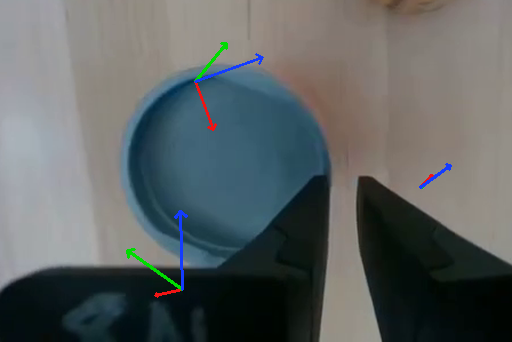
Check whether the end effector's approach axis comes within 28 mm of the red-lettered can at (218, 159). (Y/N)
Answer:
N
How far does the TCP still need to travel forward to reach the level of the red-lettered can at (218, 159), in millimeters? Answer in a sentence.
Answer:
The remaining forward travel before the fingers are even with the red-lettered can at (218, 159) is 15 mm.
